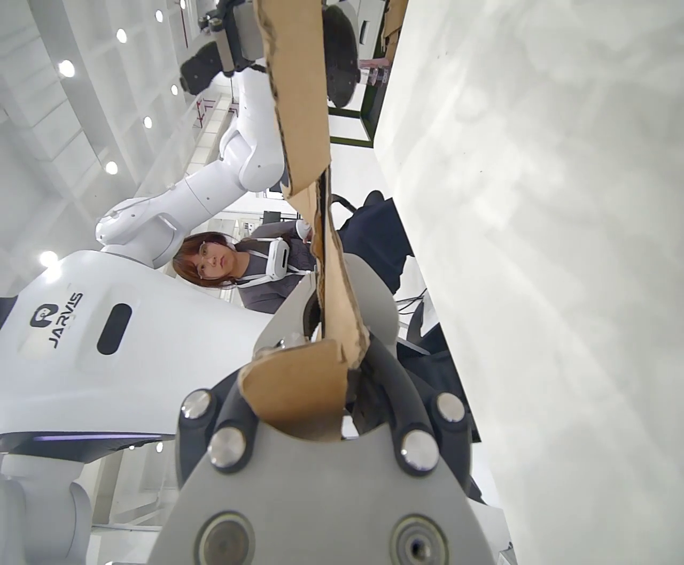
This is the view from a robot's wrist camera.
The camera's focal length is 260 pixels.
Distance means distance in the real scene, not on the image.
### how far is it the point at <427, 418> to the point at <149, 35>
699.4 centimetres.

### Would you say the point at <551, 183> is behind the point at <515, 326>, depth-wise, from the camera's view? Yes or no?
No.

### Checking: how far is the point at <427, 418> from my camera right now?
6.3 centimetres.

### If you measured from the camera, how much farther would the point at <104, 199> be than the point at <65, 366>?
371.7 centimetres.

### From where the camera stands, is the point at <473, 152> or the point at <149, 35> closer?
The point at <473, 152>.

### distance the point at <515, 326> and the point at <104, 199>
557.9 centimetres.

